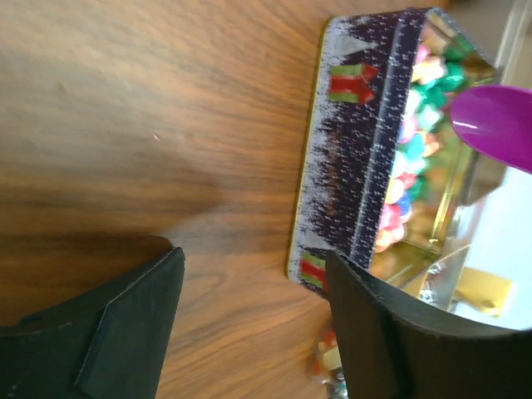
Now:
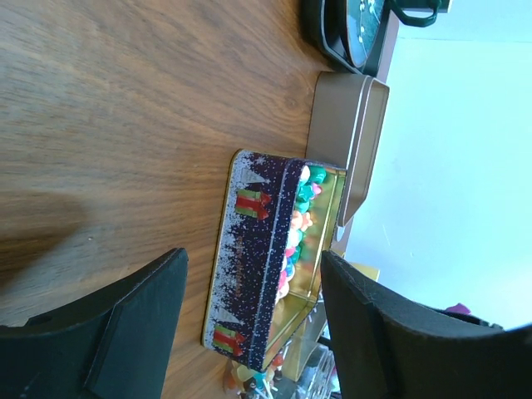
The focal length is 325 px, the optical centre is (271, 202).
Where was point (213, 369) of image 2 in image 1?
[297, 346]
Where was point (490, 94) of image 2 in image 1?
out of view
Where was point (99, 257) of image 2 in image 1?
[164, 162]
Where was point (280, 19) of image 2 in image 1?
out of view
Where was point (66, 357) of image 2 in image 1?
on the gripper
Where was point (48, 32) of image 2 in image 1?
out of view
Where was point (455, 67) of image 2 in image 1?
out of view
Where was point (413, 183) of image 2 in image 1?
out of view
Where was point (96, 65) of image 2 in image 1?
out of view
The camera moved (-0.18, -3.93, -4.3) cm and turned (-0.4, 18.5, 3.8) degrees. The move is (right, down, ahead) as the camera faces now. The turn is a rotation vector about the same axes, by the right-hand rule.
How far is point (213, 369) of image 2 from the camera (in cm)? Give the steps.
Match in image 1: (297, 346)
Lens distortion: small
Corrected for the turn = (297, 346) rotated by (0.4, -18.5, -3.8) degrees = (200, 348)
Shift in y = 348 - 369 = -21 px
Pixels from centre = 348 - 202 = 146 px
Depth = (focal length × move down - pixels from centre × move ahead) / shift = (325 × (-3.93) - 146 × (-4.3)) / (-21) = (-1277.25 - (-627.8)) / (-21) = -649.45 / (-21) = 30.9 cm
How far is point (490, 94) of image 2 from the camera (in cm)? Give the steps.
Match in image 1: out of view, so can't triangulate
Estimated depth ≈ 80.7 cm
